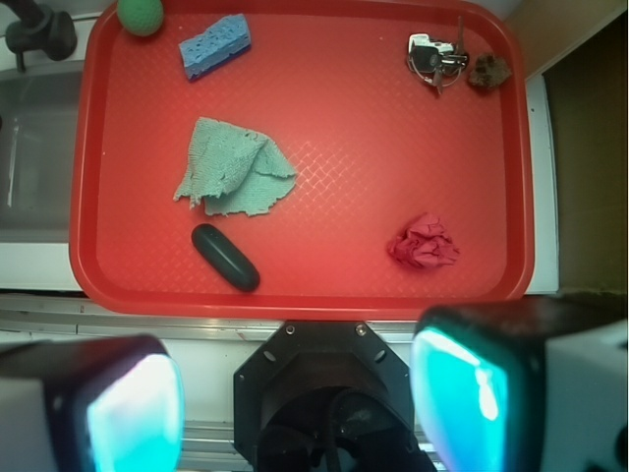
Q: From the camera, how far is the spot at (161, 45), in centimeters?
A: Roughly 29.8 centimeters
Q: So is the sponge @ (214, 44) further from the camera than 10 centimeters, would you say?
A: Yes
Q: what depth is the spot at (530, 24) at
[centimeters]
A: Roughly 27.5 centimeters
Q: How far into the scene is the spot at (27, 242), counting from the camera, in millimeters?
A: Roughly 286 millimeters
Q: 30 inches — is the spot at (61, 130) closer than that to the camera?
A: Yes
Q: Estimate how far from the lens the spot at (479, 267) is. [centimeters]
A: Roughly 29.3 centimeters
